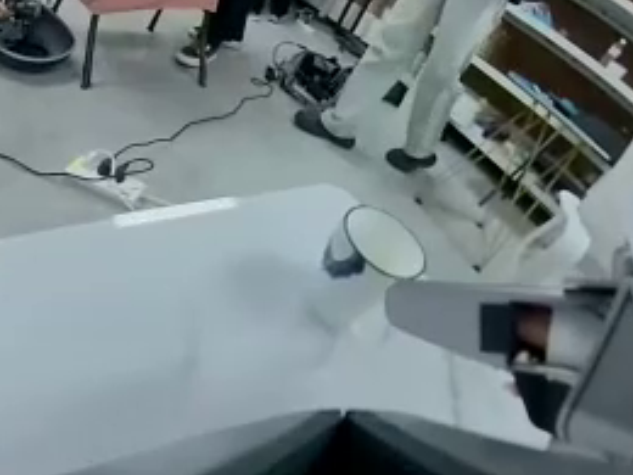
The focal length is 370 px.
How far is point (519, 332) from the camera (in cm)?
12.6
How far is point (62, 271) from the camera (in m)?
0.229
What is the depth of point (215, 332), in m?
0.262
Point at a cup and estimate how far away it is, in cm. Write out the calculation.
Pixel: (383, 235)
Edges: (316, 291), (405, 227)
Span in the image = sqrt((405 - 316)^2 + (291 - 227)^2) = 110 px
Real span: about 9.3 cm
Distance from the camera = focal length * real span / span in the image = 370 * 9.3 / 110 = 31.3 cm
